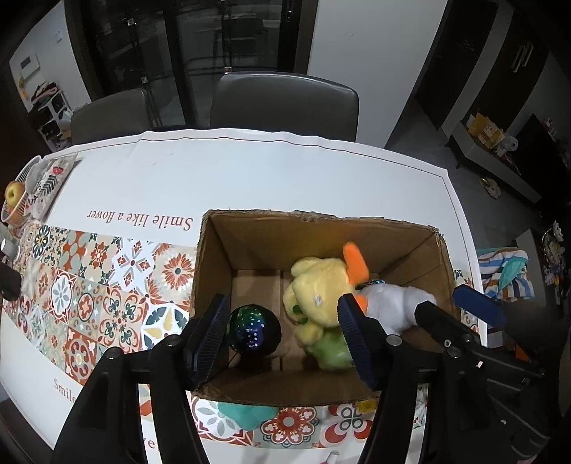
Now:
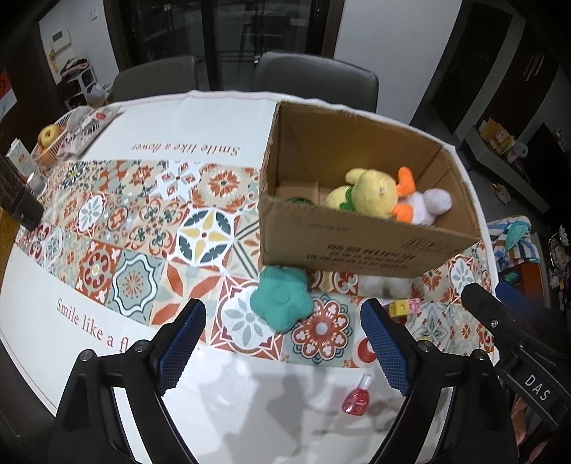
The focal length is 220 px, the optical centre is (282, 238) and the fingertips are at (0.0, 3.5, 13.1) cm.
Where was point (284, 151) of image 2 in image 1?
[230, 248]
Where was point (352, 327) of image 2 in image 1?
[319, 418]
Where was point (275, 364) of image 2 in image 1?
[249, 447]
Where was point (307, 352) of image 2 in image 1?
[277, 440]
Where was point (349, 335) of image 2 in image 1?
[316, 424]
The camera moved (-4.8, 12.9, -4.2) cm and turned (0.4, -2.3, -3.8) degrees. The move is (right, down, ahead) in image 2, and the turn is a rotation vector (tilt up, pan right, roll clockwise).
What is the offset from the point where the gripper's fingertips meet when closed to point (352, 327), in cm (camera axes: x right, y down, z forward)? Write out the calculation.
Match in image 1: (319, 418)
Lens distortion: too large to triangulate
Estimated depth: about 26.2 cm
Right of the camera: about 9.2 cm
Down from the camera: about 11.8 cm
Offset = (right, down, depth) - fingertips = (9.2, 11.8, 26.2) - (0.0, 3.5, 13.1) = (9.2, 8.3, 13.1) cm
Would the fingertips close on that exact spot? no
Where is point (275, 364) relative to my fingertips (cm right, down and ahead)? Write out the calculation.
Match in image 1: (249, 447)
Lens distortion: too large to triangulate
Estimated depth: about 23.4 cm
Right of the camera: about -0.8 cm
Down from the camera: about 15.2 cm
Offset = (right, down, depth) - fingertips = (-0.8, 15.2, 23.4) - (0.0, 3.5, 13.1) = (-0.8, 11.7, 10.3) cm
Would the fingertips close on that exact spot? no
